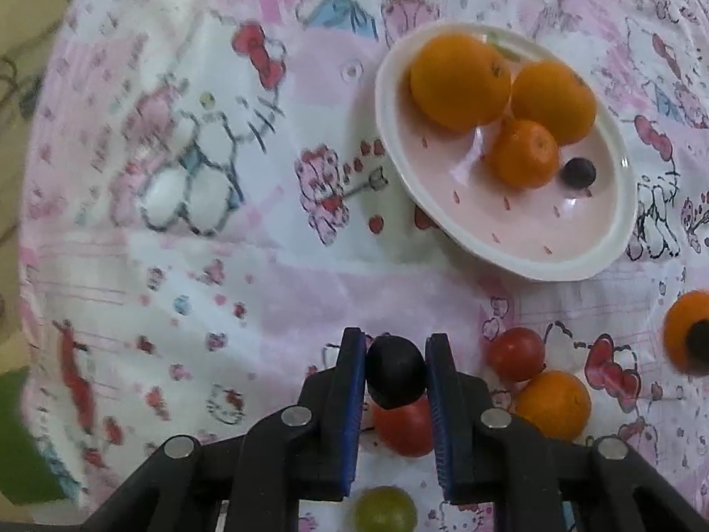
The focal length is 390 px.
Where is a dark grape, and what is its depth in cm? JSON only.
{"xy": [394, 369], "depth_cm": 10.8}
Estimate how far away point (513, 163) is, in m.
0.221
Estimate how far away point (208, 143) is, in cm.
17.2
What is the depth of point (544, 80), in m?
0.224
